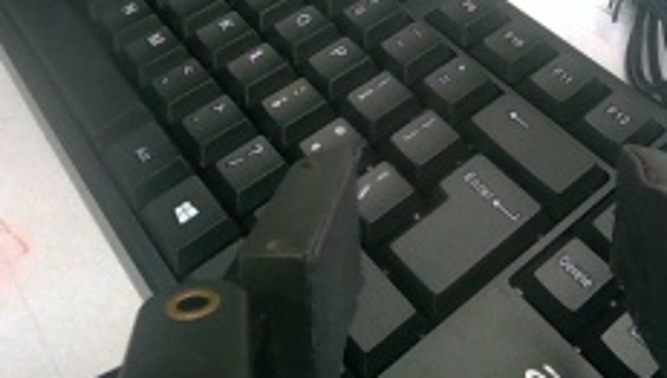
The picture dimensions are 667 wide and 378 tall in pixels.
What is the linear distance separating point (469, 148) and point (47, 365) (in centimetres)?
11.4

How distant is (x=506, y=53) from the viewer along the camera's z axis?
0.548 feet

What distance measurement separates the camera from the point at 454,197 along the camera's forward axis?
5.75 inches

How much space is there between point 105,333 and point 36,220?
44mm

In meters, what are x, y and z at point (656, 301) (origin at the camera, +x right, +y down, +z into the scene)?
(0.044, 0.016, 0.081)

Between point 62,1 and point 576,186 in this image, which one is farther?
point 62,1

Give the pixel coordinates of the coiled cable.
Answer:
(659, 18)

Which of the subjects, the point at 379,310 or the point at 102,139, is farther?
the point at 102,139

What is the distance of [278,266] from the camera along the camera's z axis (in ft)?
0.24

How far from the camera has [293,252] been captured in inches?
2.85

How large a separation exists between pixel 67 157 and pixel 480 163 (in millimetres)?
125

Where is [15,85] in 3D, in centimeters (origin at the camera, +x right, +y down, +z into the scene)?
(-10.3, -3.5, 22.3)

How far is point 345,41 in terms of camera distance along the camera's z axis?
0.18 metres

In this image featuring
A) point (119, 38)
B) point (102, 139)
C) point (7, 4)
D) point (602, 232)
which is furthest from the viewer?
point (7, 4)

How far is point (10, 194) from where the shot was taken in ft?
0.64

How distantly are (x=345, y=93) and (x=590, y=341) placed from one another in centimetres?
9.1

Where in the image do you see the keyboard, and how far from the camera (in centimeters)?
(180,1), 20.3 centimeters

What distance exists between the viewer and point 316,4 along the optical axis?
0.651 feet

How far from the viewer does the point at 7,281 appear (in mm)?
179
